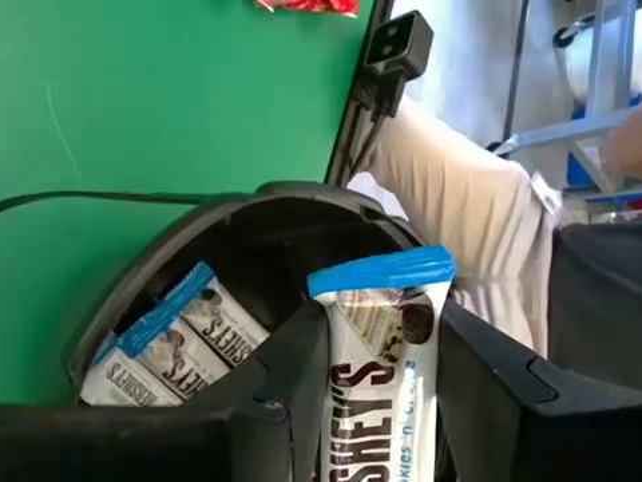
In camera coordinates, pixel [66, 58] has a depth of 221 millimeters.
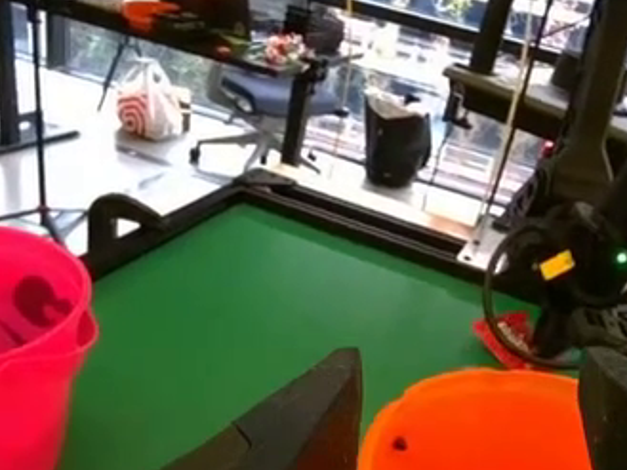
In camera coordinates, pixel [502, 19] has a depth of 1119 millimeters.
